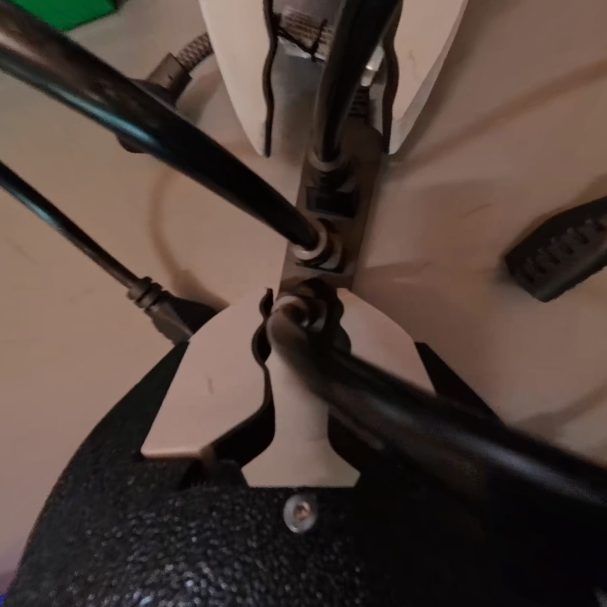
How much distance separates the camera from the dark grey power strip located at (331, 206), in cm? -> 13.7 cm.
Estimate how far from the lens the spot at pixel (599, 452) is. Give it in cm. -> 15.4 cm.
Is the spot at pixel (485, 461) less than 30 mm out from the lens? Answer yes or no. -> No.
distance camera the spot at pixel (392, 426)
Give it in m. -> 0.066 m.
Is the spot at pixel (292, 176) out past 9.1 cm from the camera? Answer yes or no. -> Yes.
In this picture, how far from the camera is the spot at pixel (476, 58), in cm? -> 16.0 cm.
